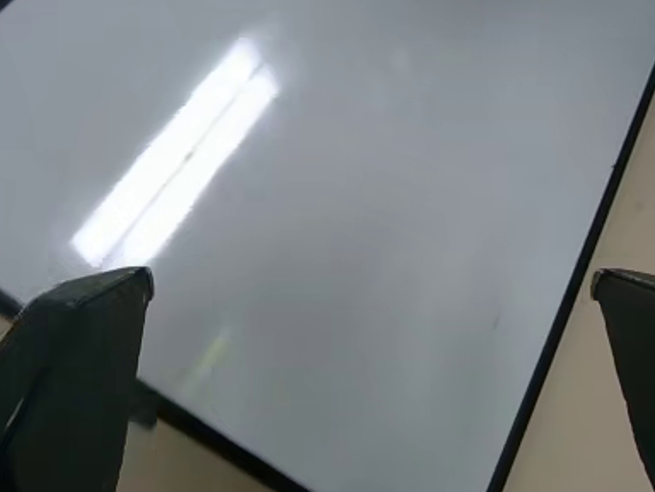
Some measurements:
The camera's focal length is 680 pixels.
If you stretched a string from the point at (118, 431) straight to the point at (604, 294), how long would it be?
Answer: about 0.074 meters
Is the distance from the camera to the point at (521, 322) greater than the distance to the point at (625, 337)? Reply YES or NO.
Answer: YES
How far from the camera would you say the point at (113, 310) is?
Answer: about 0.089 meters
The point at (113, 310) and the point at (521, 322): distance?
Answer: about 0.153 meters
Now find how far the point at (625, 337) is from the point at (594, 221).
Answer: about 0.153 meters
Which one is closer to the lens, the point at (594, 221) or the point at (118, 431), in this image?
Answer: the point at (118, 431)
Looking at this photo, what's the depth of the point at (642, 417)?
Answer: about 0.090 meters
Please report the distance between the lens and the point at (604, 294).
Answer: about 0.104 meters
